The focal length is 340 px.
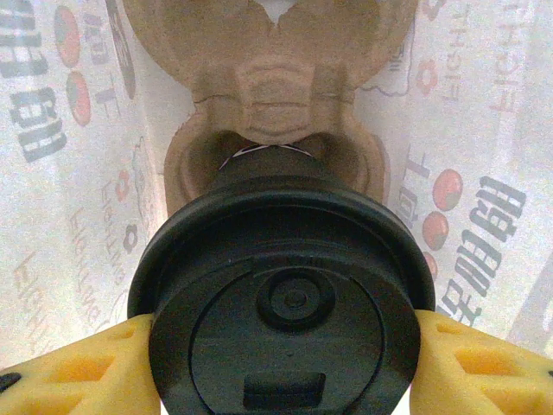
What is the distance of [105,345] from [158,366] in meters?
0.01

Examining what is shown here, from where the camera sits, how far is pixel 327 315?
76mm

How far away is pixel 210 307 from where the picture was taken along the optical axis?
7.2 centimetres

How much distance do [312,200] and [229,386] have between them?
49 mm

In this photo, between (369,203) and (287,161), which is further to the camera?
(287,161)

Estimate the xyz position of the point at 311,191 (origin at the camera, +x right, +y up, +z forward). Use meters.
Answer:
(0.008, 0.004, 0.077)

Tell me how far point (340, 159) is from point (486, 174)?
0.06m

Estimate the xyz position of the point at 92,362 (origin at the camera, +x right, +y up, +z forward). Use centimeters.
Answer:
(-3.8, -3.2, 6.9)

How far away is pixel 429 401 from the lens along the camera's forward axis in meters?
0.08

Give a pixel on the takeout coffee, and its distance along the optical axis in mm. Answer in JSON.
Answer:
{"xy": [289, 302], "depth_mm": 75}

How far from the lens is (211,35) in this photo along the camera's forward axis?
13.3 centimetres

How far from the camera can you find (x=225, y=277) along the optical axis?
0.225 feet

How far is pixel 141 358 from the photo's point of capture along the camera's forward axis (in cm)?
7.7

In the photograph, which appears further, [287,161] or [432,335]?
[287,161]

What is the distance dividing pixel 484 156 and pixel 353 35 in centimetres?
7.1

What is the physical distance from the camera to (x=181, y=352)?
7.6cm

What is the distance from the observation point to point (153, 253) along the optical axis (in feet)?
0.27

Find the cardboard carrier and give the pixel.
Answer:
[276,86]

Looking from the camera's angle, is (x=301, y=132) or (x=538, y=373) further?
(x=301, y=132)
